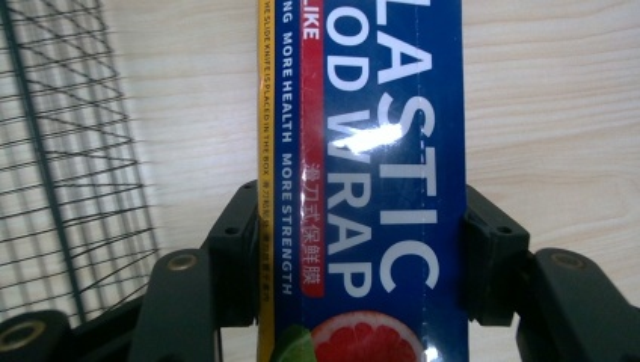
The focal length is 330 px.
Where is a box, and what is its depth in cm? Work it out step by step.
Location: (363, 199)
Opposite edges: (258, 180), (464, 180)
Size in the image = 464 − 258 = 206 px
Real size ≈ 5.0 cm
Depth = focal length × real size ÷ size in the image = 330 × 5.0 ÷ 206 = 8.0 cm
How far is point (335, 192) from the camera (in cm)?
7.5
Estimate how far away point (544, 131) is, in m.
0.212
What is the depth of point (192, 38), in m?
0.193
